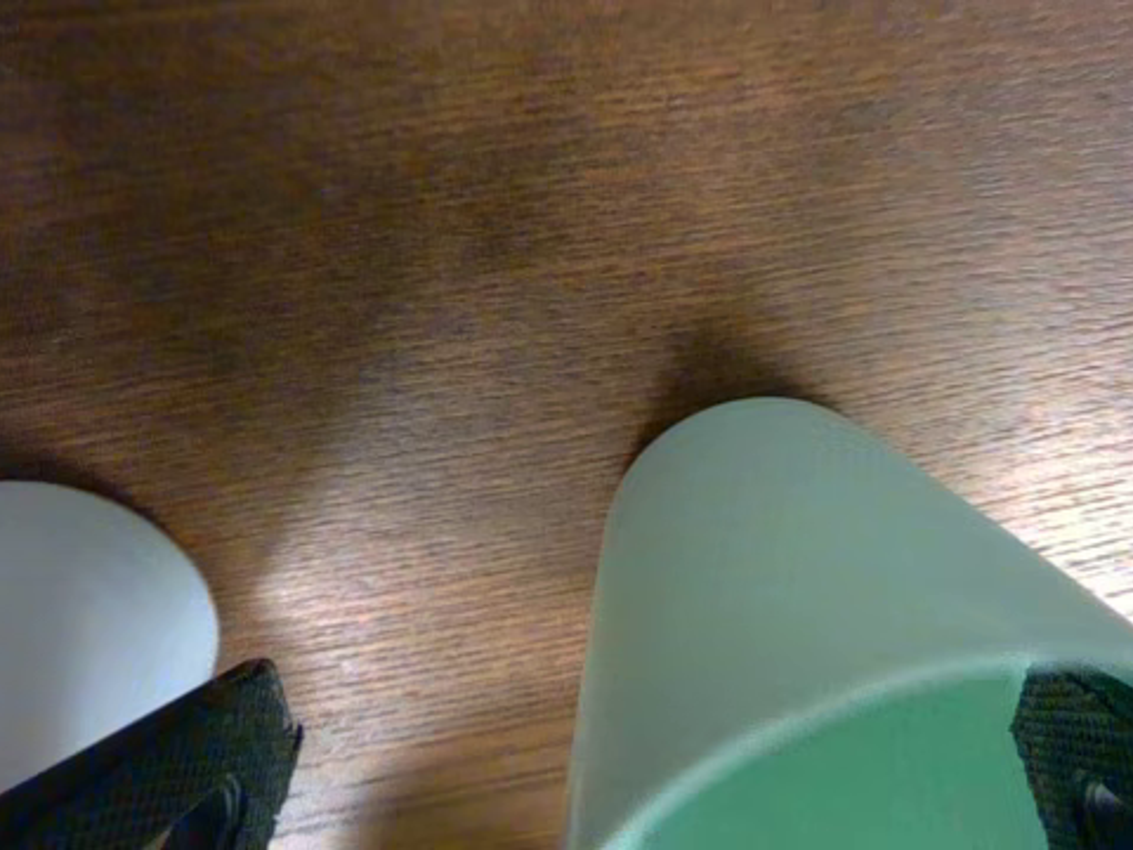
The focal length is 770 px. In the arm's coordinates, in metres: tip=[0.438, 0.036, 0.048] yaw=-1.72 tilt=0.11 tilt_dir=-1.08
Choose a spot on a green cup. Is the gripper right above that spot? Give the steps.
Green cup: at (832, 615)
Spot straight below the gripper: (636, 515)
Gap right in the picture ≈ 0.016 m
Gap up in the picture ≈ 0.024 m (measured in the arm's xy plane; from this camera angle, the point appears below the landing spot)
Picture right, in the arm's axes = (cos(yaw), sin(yaw)) = (cos(-1.72), sin(-1.72)) = (-0.149, -0.989)
Picture up, in the arm's axes = (-sin(yaw), cos(yaw)) = (0.989, -0.149)
Move = gap right · picture right + gap up · picture up = 0.016 · (-0.149, -0.989) + 0.024 · (0.989, -0.149) = (0.021, -0.019) m
Target = tip + move = (0.438, 0.036) + (0.021, -0.019) = (0.459, 0.017) m
Distance to move = √(0.021² + (-0.019)²) = 0.028 m
Lined up (within 0.02 m)? 0.028 ≥ 0.02, so no
